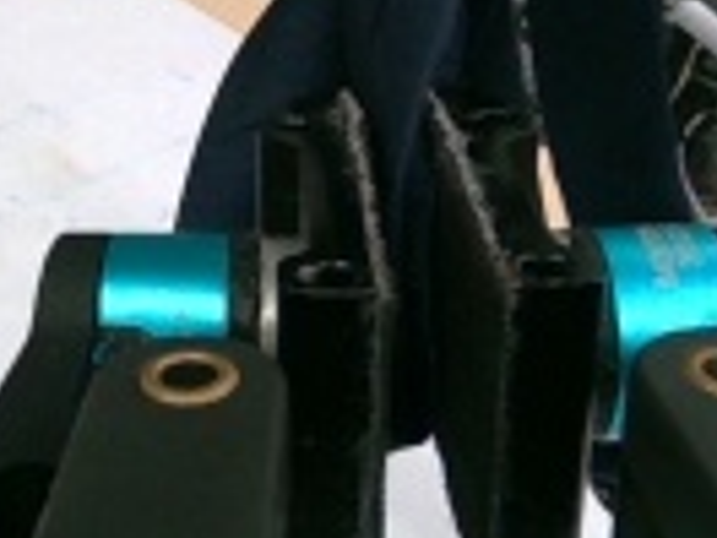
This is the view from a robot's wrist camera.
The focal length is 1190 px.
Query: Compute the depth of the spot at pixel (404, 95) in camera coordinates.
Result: 0.107 m
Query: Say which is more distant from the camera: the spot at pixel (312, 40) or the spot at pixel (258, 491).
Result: The spot at pixel (312, 40)
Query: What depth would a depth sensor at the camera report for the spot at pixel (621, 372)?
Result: 0.085 m
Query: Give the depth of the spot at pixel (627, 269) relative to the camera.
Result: 0.087 m
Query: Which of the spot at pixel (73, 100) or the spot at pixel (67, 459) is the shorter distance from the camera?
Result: The spot at pixel (67, 459)
